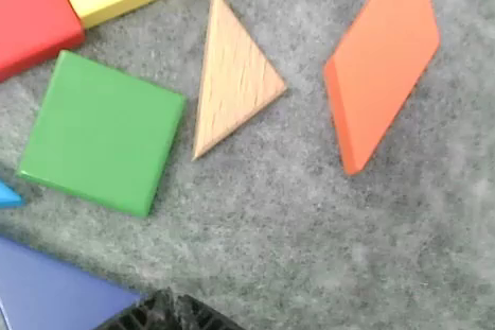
- Turn the picture upside down. Is the tan triangle located at (240,81) now to the left or right of the green square? Format: JSON
- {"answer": "left"}
- Is it accurate to tell a viewer of this photo that the tan triangle located at (240,81) sits on the left side of the green square? Format: JSON
- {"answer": "no"}
- If we cropped this photo down to only its right half, would the purple triangle located at (52,302) still be in it? Format: JSON
- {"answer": "no"}
- Which way does the purple triangle located at (52,302) travel if it's shoved outward, away from the photo's middle, right or left? Format: JSON
- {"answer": "left"}
